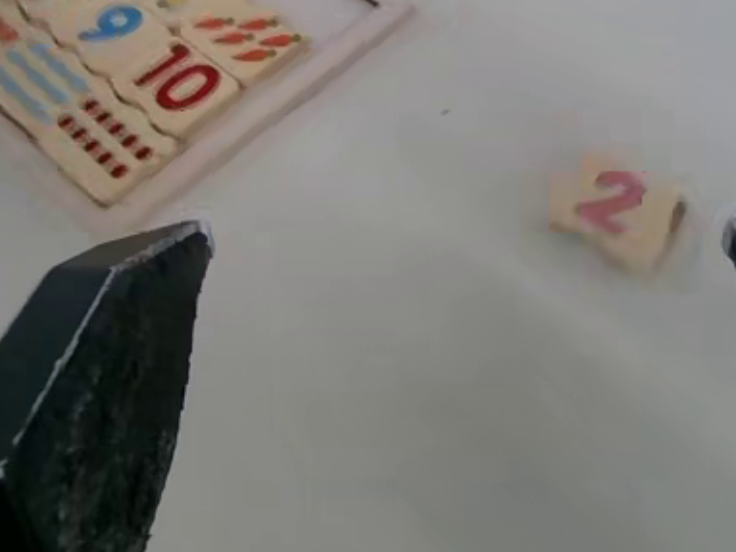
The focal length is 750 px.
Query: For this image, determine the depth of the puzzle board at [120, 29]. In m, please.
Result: 0.247
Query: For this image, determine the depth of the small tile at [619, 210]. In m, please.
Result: 0.206
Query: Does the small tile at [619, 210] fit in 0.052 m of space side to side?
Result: Yes.
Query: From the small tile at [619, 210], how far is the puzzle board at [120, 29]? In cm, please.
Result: 16.8
